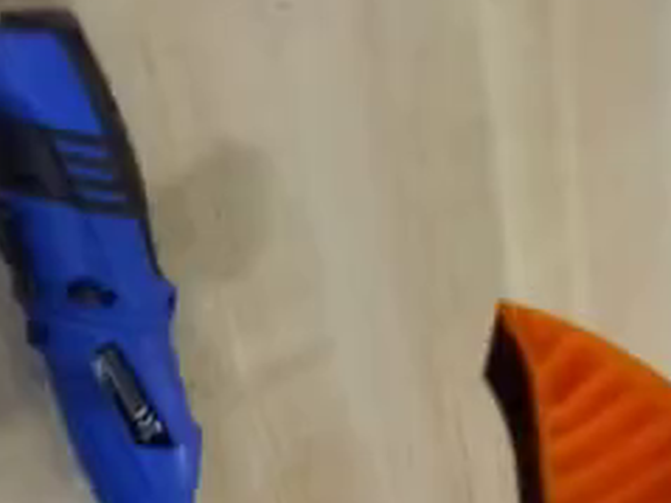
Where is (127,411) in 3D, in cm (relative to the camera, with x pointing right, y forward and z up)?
(-7.3, 35.2, -5.6)

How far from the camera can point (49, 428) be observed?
0.392m

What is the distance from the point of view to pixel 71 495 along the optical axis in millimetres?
408

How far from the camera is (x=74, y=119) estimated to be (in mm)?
309

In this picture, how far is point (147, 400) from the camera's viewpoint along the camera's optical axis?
35.4 cm

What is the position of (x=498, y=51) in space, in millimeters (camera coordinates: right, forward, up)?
(67, 449, 84)

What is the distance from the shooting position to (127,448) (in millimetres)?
361

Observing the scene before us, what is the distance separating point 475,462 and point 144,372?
239mm

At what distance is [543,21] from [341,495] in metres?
0.233

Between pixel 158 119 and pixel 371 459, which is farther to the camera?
pixel 371 459

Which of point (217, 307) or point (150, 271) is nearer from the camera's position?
point (150, 271)

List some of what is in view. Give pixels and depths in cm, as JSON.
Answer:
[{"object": "screwdriver", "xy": [77, 290], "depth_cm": 33.2}]

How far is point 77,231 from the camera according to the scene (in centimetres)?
32.1

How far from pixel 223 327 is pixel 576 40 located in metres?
0.201

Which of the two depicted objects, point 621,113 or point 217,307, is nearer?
point 217,307

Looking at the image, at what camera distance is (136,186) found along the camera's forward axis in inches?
12.97

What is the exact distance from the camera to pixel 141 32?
14.13 inches

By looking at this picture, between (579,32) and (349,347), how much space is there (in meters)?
0.170
